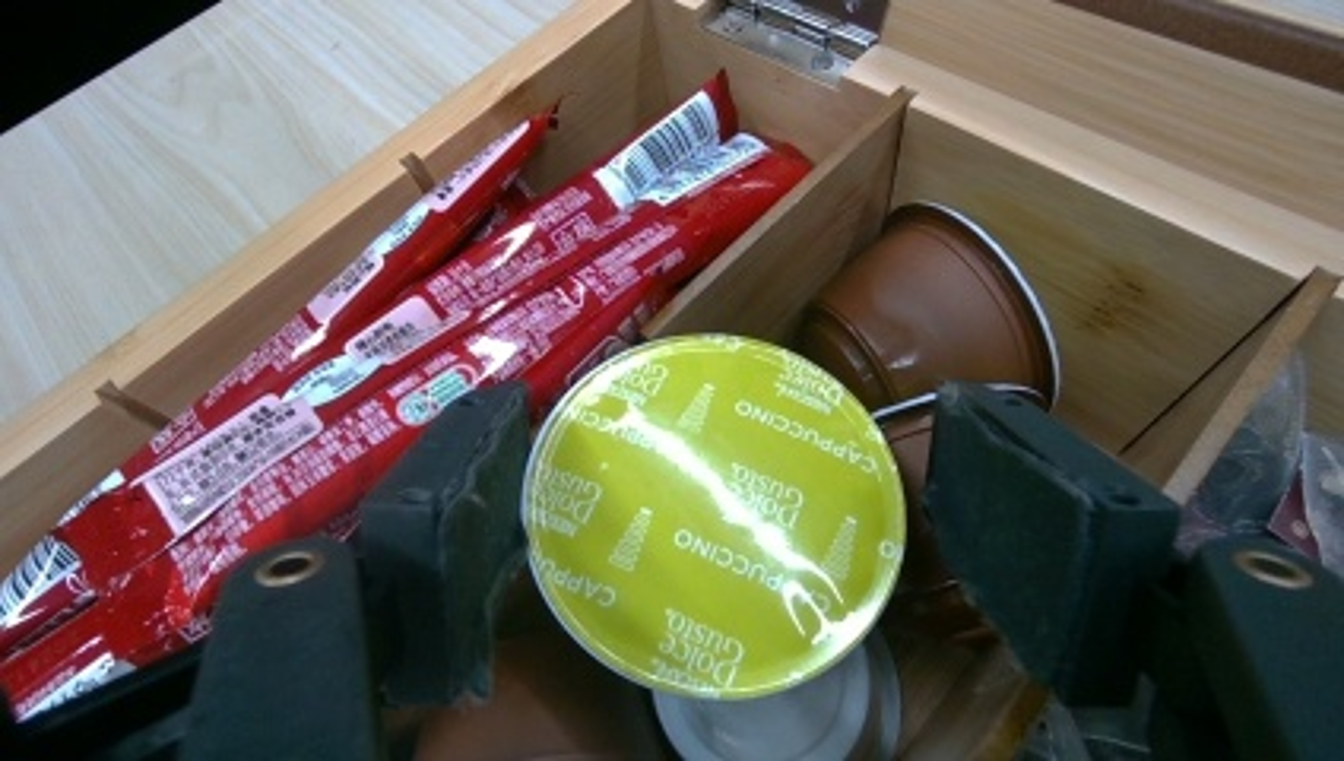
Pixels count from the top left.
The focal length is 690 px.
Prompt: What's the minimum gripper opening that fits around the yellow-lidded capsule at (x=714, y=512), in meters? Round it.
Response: Somewhere near 0.05m.

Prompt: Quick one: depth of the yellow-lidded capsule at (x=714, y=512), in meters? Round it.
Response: The camera is 0.09m from the yellow-lidded capsule at (x=714, y=512).

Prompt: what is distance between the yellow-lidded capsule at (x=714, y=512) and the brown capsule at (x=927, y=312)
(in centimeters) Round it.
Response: Close to 6cm.

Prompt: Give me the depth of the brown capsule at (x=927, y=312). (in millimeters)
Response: 126mm from the camera.

